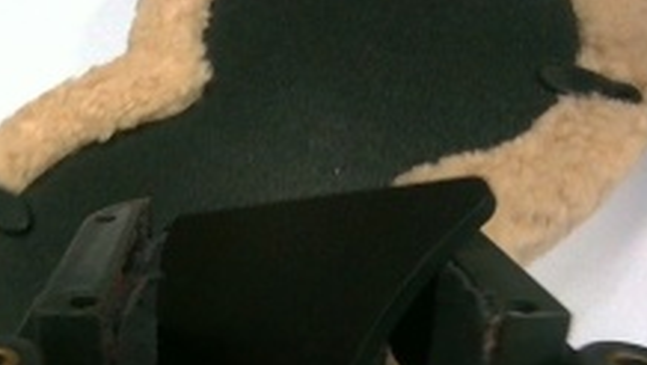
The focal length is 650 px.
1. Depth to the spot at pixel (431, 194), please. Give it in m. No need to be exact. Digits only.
0.09
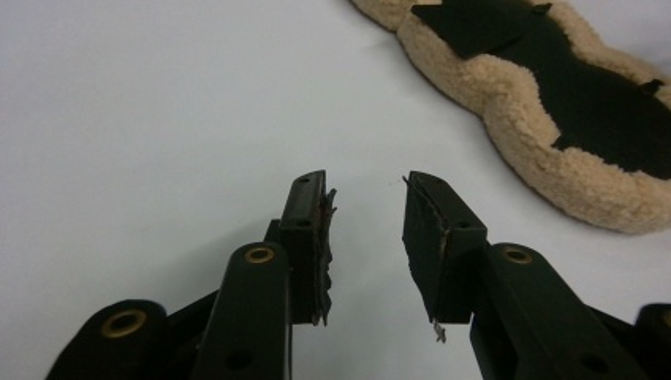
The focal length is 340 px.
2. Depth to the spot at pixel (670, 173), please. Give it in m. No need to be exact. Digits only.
0.17
